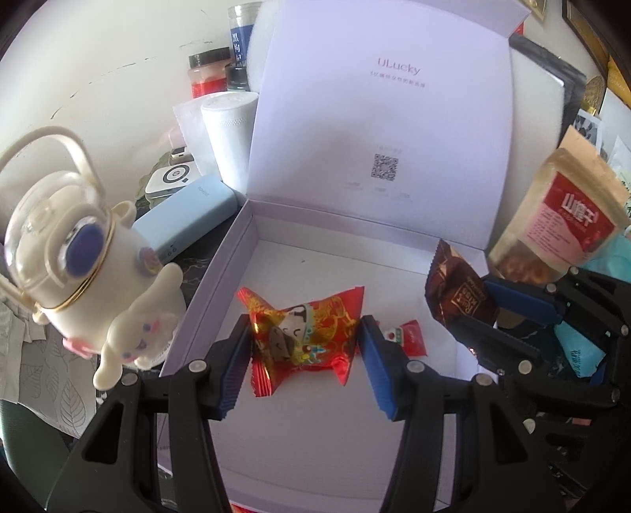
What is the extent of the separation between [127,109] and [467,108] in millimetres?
481

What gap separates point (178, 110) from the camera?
219mm

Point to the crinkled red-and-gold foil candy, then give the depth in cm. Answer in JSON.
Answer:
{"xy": [305, 333], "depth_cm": 9.9}

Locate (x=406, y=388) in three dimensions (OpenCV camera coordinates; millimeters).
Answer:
(34, 46, 69)

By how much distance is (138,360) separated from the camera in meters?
0.116

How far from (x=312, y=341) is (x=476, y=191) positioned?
0.179 m

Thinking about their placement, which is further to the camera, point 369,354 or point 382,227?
point 382,227

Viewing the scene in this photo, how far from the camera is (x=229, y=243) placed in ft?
0.622

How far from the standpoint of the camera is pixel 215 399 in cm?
6.4

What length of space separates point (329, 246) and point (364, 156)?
3.57 inches

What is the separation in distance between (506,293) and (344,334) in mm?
97

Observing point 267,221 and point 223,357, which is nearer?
point 223,357

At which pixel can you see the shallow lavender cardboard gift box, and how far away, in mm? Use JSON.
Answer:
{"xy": [232, 256], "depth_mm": 196}

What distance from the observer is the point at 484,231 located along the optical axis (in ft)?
0.568

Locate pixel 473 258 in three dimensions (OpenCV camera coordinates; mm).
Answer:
(154, 4, 186)

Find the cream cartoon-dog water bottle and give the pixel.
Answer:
(78, 272)

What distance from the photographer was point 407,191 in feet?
0.585

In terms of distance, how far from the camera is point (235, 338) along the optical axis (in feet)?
0.304

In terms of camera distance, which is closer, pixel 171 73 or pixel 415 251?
pixel 415 251

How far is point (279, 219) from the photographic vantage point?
21.9cm
